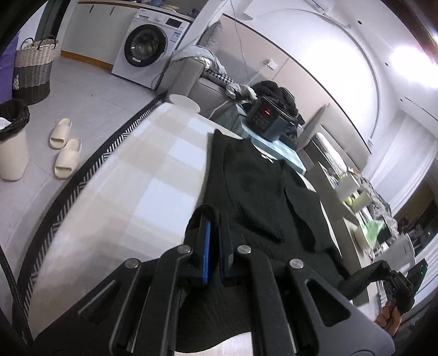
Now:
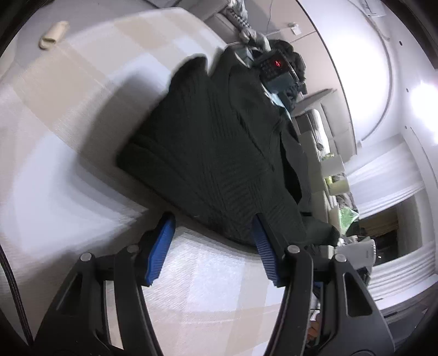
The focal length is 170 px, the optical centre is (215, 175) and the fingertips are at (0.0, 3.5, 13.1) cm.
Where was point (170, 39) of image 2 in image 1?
[166, 151]
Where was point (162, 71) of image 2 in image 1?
[174, 195]
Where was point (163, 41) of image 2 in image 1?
[161, 156]
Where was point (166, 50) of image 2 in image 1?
[167, 167]
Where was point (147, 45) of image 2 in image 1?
[151, 169]
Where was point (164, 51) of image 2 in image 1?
[165, 169]
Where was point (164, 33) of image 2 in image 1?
[159, 146]
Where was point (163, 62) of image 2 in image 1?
[170, 183]
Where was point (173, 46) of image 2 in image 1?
[171, 160]
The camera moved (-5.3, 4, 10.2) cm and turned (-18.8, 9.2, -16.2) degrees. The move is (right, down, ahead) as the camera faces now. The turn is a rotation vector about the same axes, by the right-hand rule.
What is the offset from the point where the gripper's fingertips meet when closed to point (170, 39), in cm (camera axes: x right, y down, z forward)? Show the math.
Match in image 1: (166, 151)
Lens distortion: too large to triangulate
Estimated depth ≈ 17.9 cm
Right of the camera ≈ -6.5 cm
Down from the camera ≈ -19.5 cm
Offset = (right, down, depth) - fingertips = (-6.5, -19.5, 17.9) - (0.0, 3.5, 13.1) = (-6.5, -23.0, 4.8) cm
Would closing now pinch that exact spot? no
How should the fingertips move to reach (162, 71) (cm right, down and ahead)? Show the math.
Match in image 1: (174, 195)
Lens distortion: too large to triangulate
Estimated depth ≈ 15.3 cm
Right of the camera ≈ -5.8 cm
Down from the camera ≈ -11.3 cm
Offset = (right, down, depth) - fingertips = (-5.8, -11.3, 15.3) - (0.0, 3.5, 13.1) = (-5.8, -14.8, 2.2) cm
Would closing now pinch that exact spot? no
